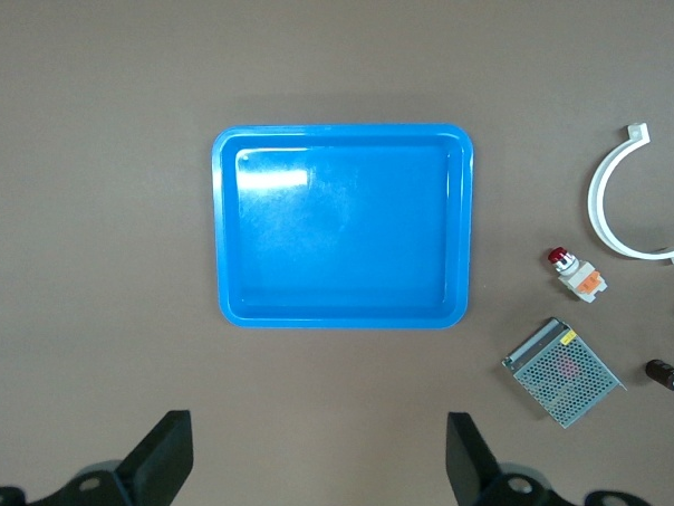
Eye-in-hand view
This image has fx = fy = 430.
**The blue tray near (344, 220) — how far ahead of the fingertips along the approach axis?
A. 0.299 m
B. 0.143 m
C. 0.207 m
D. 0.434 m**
D.

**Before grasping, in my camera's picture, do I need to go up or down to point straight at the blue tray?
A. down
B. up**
B.

